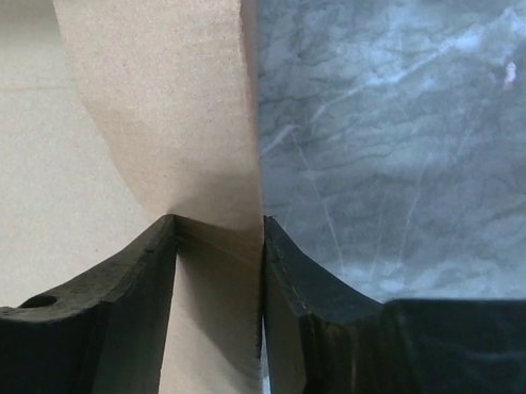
To bring the tool in line with the cardboard at column 9, row 196, nudge it left.
Looking through the camera, the cardboard at column 9, row 196 is about 19.5 centimetres away.
